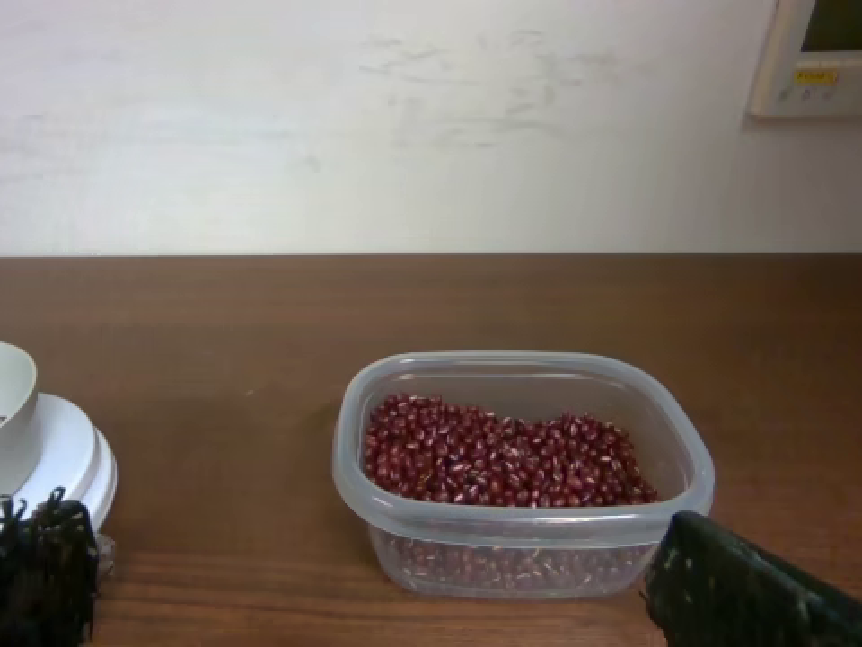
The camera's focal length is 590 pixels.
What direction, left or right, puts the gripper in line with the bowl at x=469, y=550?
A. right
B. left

A

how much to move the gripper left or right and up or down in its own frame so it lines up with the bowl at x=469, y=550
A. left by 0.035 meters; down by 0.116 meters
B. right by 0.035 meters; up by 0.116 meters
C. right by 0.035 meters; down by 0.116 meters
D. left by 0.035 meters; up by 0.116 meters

C

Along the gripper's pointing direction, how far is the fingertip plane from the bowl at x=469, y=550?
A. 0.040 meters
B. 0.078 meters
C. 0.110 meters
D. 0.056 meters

C

